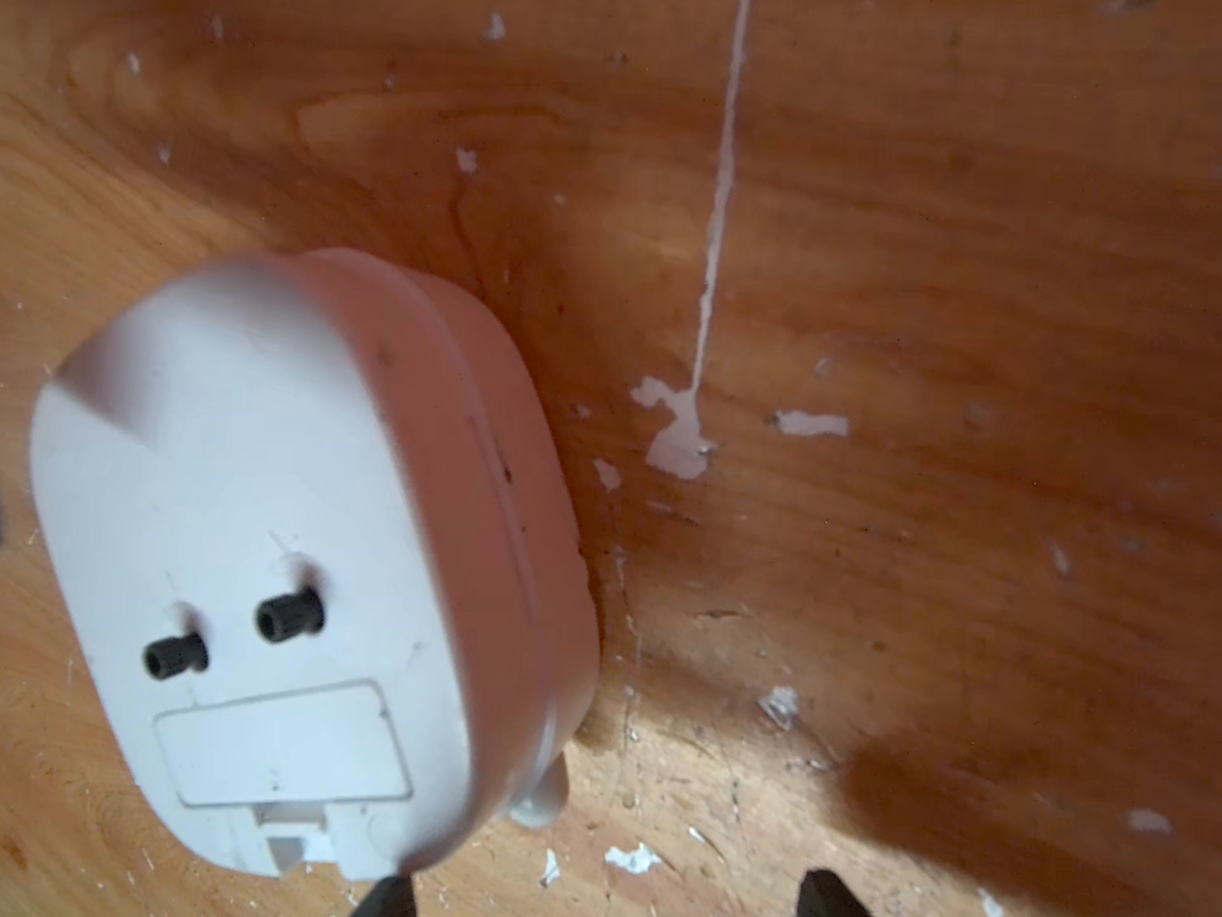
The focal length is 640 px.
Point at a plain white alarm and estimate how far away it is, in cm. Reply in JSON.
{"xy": [308, 525], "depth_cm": 9.2}
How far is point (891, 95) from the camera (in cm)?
8.4
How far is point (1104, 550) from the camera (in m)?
0.085
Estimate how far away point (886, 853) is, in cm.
10.6
